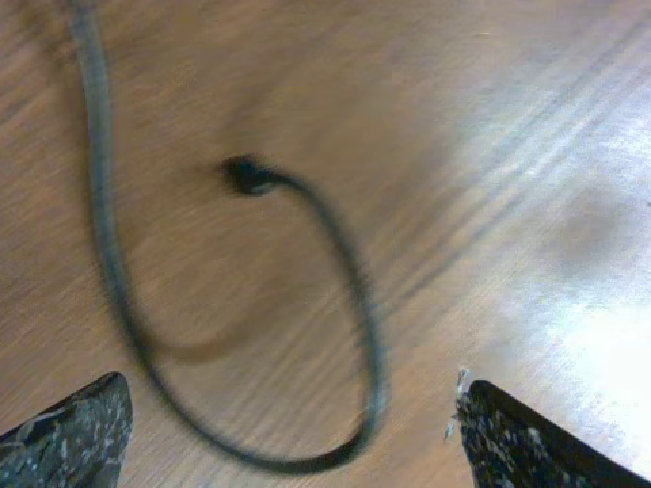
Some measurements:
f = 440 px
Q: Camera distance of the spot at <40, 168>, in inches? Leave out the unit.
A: 6.4
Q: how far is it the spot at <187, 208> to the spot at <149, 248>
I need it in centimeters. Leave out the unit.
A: 2.2
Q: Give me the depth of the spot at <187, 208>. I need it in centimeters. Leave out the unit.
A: 17.6
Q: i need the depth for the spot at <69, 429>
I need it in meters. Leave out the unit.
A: 0.068
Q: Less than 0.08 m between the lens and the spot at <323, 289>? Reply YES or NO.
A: NO
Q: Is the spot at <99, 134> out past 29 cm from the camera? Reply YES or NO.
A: NO
